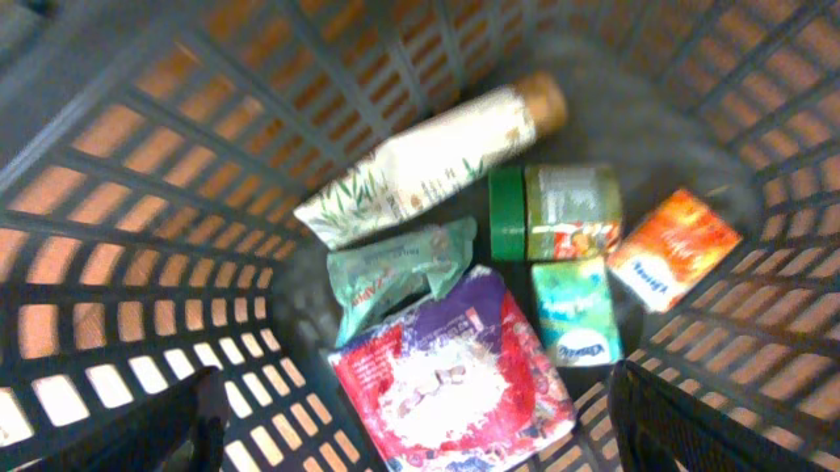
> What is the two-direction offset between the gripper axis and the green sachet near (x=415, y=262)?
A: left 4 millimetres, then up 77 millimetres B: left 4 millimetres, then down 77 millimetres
B
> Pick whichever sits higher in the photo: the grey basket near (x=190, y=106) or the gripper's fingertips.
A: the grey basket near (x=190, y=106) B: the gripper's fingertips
A
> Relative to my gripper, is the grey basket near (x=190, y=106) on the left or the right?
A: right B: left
B
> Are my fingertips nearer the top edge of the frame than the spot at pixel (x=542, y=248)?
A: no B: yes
A
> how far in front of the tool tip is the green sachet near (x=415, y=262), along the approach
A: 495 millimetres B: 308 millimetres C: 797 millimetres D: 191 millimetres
D
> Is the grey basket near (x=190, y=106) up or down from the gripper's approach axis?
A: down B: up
B
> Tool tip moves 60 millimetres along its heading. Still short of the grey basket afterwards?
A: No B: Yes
B
